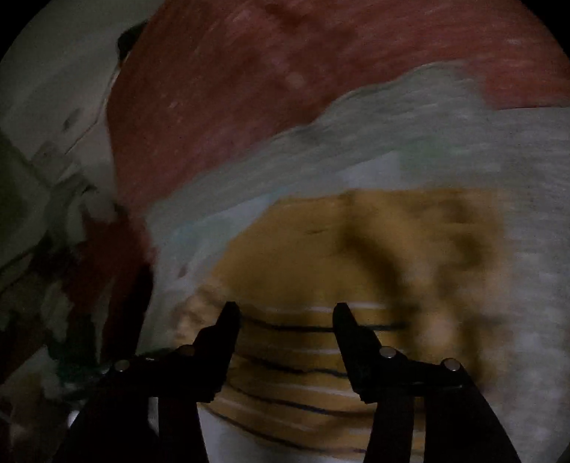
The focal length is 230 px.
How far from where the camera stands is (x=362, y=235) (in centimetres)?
22.8

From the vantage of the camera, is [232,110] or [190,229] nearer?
[232,110]

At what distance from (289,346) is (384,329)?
0.294 ft

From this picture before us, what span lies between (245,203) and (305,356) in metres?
0.32

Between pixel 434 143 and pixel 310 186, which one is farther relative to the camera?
pixel 310 186

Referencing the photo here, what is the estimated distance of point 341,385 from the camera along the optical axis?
15.3 cm

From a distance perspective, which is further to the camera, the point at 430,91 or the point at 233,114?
the point at 233,114

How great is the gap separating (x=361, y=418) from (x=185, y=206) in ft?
1.82

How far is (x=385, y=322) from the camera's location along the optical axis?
16.8 cm

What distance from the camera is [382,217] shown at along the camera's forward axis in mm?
221

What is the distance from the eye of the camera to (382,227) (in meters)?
0.21

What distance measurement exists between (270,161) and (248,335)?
0.30 meters

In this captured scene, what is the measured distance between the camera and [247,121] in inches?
14.77

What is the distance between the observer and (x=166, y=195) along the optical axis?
55.4 centimetres

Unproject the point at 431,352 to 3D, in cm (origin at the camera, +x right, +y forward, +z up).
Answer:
(11.1, 12.8, -8.9)

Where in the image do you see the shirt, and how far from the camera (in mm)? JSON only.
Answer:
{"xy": [327, 267], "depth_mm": 235}

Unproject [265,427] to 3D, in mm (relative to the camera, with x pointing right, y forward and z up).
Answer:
(-19, 155, -183)

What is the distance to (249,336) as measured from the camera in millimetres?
226
